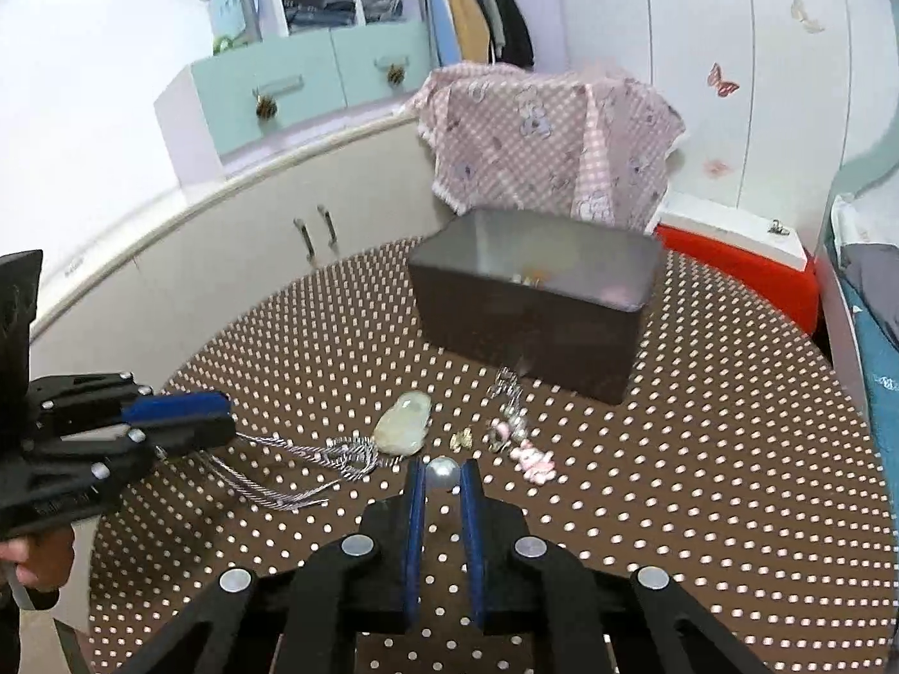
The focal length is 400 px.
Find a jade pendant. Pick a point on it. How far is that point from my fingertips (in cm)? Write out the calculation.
Where the fingertips would meet: pixel (443, 481), depth ≈ 12.9 cm
Jade pendant: pixel (404, 424), depth ≈ 22.0 cm
Ahead = object depth - fingertip depth = 22.0 - 12.9 = 9.1 cm
Right of the fingertips ≈ -2.1 cm
Down from the fingertips ≈ -0.7 cm
Straight-line distance = √(ahead² + right² + down²) = √(9.1² + (-2.1)² + (-0.7)²) = 9.4 cm
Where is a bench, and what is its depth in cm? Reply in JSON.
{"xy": [698, 467], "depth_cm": 17.3}
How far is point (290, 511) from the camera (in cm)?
19.5
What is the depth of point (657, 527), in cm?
15.7
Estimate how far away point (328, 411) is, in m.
0.244
